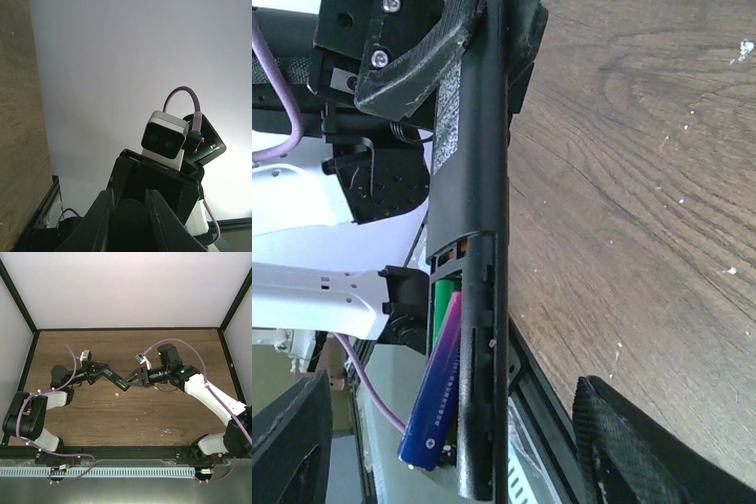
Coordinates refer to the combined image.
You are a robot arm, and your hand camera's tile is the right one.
Query: If I wanted my jaws lined up with the green battery at column 443, row 304, how far would I slide sideways? Report lengths in centimeters.
Result: 0.7 cm to the left.
Query: How far must the end effector travel sideways and vertically to aim directly at the blue-purple battery at column 436, row 405? Report lengths in centimeters.
Result: 0.8 cm to the left, then 0.2 cm down.
Query: What's the left/right, up/down, in/out move that gets the jaws onto the remote at column 481, row 157?
(a) 0.3 cm to the right, then 4.8 cm up, then 3.7 cm forward
(b) 0.3 cm to the right, then 4.8 cm down, then 3.7 cm forward
Result: a
Query: Would moving the gripper 4 cm in its pointing direction leave it still before the green battery at column 443, row 304?
(a) No
(b) Yes
Result: a
Query: I'd like the distance from the camera to the blue-purple battery at column 436, row 405.
(a) 9.6 cm
(b) 13.7 cm
(c) 4.8 cm
(d) 6.8 cm
Result: a
